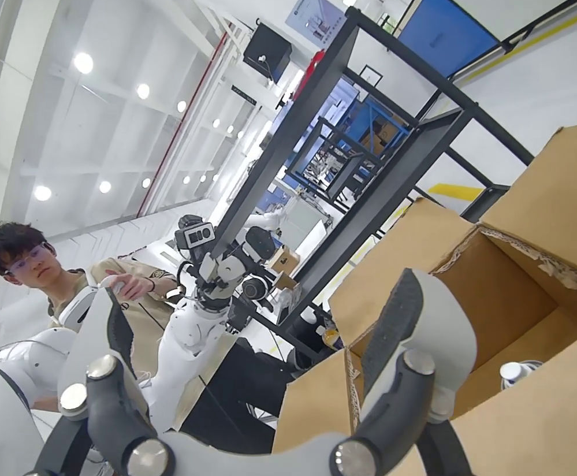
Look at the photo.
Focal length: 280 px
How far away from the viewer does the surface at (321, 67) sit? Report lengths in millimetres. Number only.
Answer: 686
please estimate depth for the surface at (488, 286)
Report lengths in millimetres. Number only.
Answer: 342
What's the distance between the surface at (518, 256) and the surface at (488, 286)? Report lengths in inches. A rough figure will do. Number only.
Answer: 3
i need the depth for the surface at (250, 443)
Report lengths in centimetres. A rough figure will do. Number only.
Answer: 78
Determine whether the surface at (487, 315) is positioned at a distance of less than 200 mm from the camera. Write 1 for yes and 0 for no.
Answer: 0
